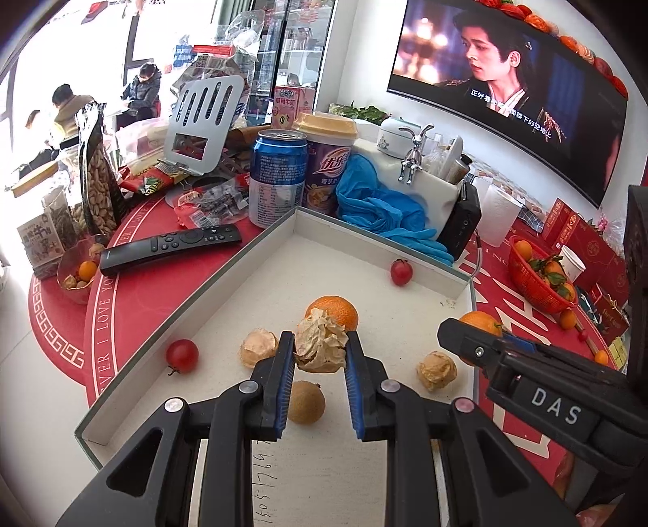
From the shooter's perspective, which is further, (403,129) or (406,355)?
(403,129)

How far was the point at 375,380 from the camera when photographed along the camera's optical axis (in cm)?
8.3

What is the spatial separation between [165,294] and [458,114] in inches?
74.51

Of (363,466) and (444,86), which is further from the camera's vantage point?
(444,86)

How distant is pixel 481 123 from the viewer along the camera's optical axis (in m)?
1.173

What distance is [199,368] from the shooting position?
148 mm

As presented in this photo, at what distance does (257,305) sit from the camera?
19.8 cm

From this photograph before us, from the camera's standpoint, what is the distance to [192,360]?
0.141 meters

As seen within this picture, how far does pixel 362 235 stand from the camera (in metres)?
0.251

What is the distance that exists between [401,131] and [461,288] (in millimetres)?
194

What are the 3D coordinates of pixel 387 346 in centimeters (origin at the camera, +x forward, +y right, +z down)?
(19.0, 5.6, 5.6)

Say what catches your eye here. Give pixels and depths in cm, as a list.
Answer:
- purple cup (328, 166): 27.2 cm
- remote (169, 247): 21.2 cm
- papery husked fruit (319, 344): 10.2 cm
- white tray (227, 279): 18.7 cm
- brown round fruit (304, 401): 12.6 cm
- blue can (277, 178): 23.8 cm

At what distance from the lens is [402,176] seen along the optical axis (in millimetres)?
276

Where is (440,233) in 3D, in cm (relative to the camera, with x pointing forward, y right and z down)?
(29.7, 16.1, -5.8)

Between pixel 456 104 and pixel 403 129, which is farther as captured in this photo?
pixel 456 104

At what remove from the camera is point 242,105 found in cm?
32.3

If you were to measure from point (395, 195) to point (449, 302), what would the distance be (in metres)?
0.147

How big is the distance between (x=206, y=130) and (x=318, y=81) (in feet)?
5.740
